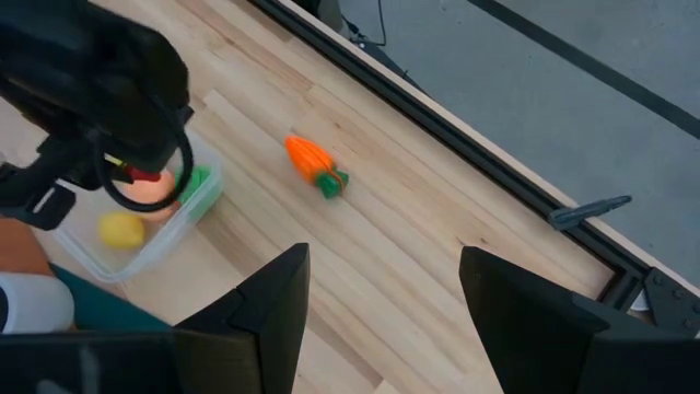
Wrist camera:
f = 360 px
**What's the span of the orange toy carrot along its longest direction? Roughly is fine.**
around 9 cm

